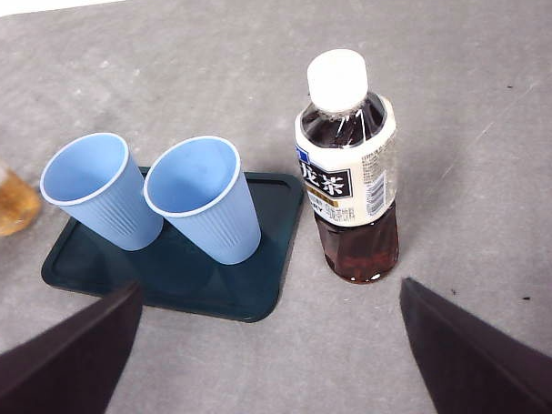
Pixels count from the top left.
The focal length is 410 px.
If a robot asked for the item further right, in the camera's view, chose wrongly, which did it take, the blue cup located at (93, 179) or the bottle located at (346, 129)?

the blue cup

If the gripper needs to reach the blue cup, does it go left or right from the camera's viewpoint?

left

Would someone who claims the tray located at (179, 277) lies right of the image centre be mistaken?

yes

If pixel size alone were used to judge real size, would that method underestimate or overestimate the blue cup relative to the bottle located at (346, 129)?

underestimate

If a sensor reports each object's distance from the lens in meters, which reading would be higher, the blue cup or the bottle located at (346, 129)?

the blue cup

